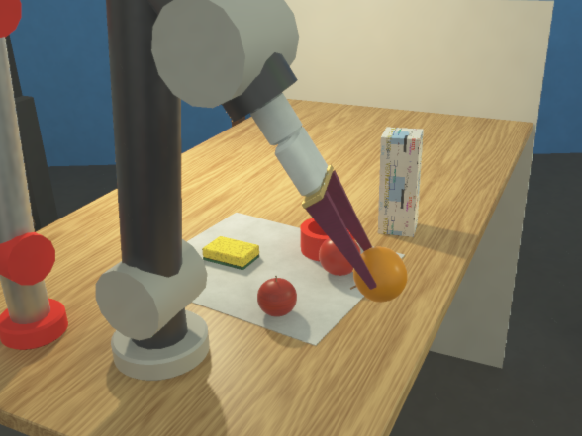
**Question:** The spot at pixel (177, 309) or the sponge seen at (231, 252), which one's closer?
**Answer:** spot at pixel (177, 309)

**Question:** how much further back is the spot at pixel (39, 181) compared to the box seen at (399, 181)
In centimetres, please. Digits only.
**Answer:** 140.0

**Question:** Would the spot at pixel (31, 103) be farther from the viewpoint than the spot at pixel (77, 418)? Reply YES or NO.
**Answer:** YES

**Question:** Find the distance between the box seen at (399, 181) and the sponge seen at (231, 252). In centimetres, please. Digits only.
**Answer:** 35.4

